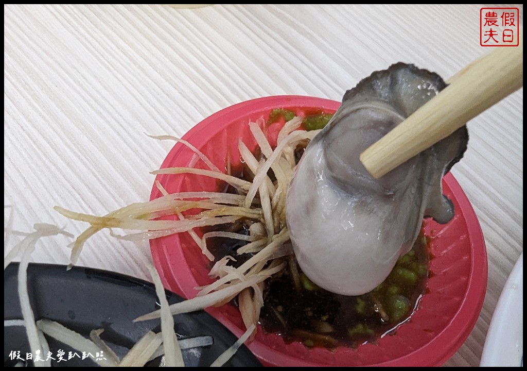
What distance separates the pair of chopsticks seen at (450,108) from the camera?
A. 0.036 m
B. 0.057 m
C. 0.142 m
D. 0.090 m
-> D. 0.090 m
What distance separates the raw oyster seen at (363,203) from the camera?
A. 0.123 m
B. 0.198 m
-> A. 0.123 m
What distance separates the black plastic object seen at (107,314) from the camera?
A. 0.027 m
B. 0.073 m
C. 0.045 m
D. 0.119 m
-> D. 0.119 m
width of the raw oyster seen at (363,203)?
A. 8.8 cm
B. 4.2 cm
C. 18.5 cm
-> B. 4.2 cm
